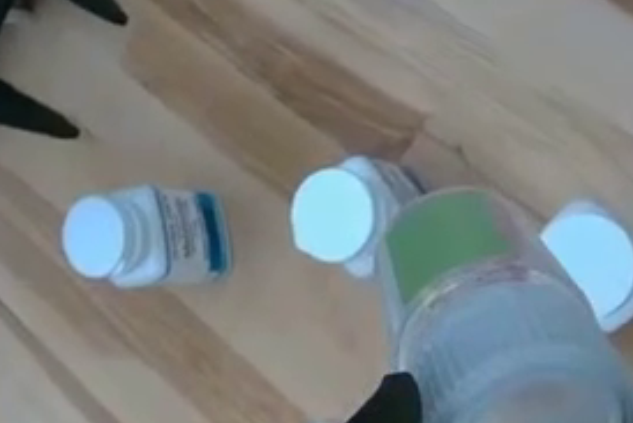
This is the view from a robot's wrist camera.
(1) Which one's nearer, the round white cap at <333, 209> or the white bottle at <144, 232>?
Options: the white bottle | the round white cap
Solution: the round white cap
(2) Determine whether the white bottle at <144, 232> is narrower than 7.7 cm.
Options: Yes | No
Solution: Yes
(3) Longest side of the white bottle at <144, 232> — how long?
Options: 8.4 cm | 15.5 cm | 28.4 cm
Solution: 8.4 cm
